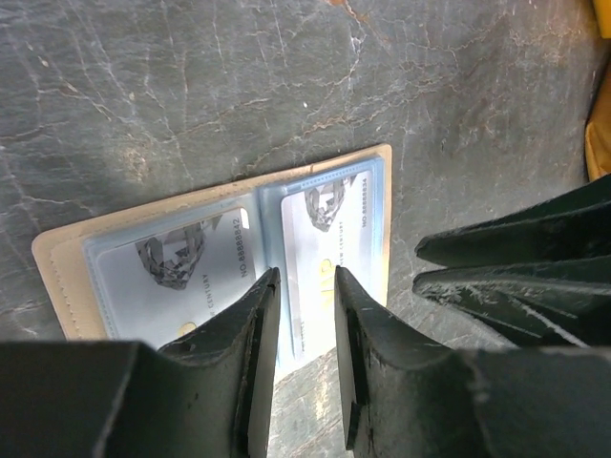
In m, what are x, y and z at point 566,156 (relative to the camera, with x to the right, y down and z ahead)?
(0.282, -0.082, 0.408)

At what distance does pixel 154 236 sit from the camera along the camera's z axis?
0.422 ft

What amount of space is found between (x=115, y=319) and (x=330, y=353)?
124mm

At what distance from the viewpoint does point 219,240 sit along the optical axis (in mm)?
145

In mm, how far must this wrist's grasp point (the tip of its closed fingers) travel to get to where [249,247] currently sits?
27

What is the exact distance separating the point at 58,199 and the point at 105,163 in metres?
0.017

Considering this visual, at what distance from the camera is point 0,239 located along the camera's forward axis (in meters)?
0.101

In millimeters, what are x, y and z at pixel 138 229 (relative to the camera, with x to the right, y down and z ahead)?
(-58, 0, 125)

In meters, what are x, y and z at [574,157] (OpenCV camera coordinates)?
(0.304, -0.084, 0.428)

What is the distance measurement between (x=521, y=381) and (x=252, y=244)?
0.430ft

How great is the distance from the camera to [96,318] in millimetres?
123

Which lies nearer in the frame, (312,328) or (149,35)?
(149,35)

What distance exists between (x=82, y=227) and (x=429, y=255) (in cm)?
15.2

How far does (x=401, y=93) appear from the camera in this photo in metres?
0.196

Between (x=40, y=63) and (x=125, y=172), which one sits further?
(x=125, y=172)

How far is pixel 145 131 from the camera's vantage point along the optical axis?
0.118 m

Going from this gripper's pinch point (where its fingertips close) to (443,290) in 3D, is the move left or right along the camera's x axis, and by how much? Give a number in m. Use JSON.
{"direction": "right", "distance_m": 0.063}

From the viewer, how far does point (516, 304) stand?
0.546ft

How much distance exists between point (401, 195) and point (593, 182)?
9.1 centimetres

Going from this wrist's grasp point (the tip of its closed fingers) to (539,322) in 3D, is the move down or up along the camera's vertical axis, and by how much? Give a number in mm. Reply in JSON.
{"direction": "down", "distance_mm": 23}

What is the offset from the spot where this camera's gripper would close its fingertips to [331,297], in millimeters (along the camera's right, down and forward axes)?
(13, 15, 44)

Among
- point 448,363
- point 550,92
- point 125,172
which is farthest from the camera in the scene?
point 550,92

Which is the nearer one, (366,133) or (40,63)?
(40,63)

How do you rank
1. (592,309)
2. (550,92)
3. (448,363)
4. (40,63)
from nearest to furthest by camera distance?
(448,363)
(40,63)
(592,309)
(550,92)

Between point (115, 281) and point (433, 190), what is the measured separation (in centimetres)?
19.2

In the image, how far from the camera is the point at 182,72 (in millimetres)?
121

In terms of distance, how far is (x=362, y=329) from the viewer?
3.42 inches
